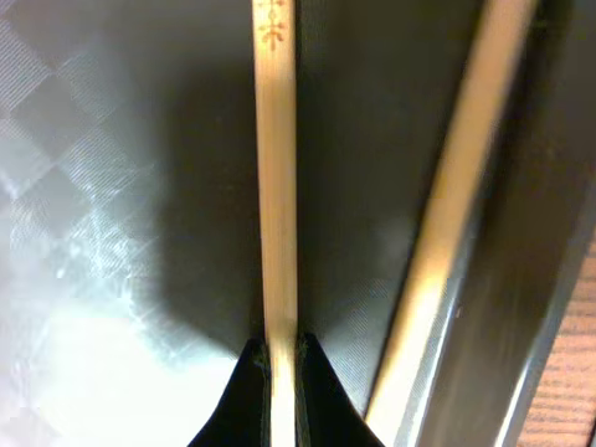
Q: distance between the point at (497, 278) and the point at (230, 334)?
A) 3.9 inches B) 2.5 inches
B

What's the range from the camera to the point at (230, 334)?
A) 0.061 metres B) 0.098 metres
B

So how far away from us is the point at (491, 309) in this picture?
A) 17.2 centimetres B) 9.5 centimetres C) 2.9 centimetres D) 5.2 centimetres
B

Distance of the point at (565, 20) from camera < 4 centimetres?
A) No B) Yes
A

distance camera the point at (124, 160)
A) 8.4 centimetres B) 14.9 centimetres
A

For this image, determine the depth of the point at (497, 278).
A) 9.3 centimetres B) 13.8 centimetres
A

